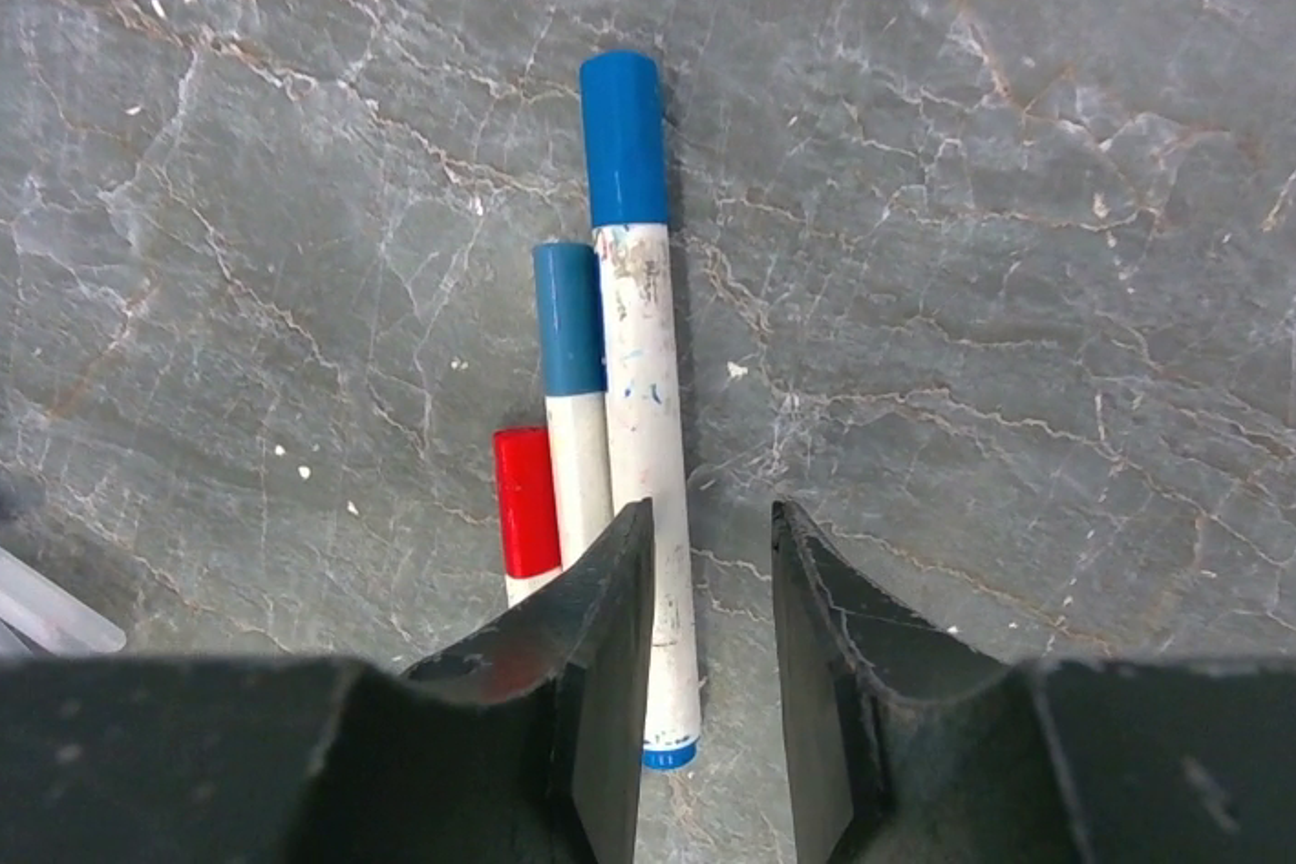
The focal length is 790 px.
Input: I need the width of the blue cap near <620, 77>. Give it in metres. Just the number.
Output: 0.014
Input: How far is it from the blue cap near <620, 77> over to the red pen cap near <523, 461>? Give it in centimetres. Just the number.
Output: 7.7
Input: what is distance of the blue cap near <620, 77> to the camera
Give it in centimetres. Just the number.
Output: 14.6
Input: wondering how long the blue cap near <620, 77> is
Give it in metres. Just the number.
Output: 0.032
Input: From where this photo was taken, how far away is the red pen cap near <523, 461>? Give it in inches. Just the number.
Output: 6.4
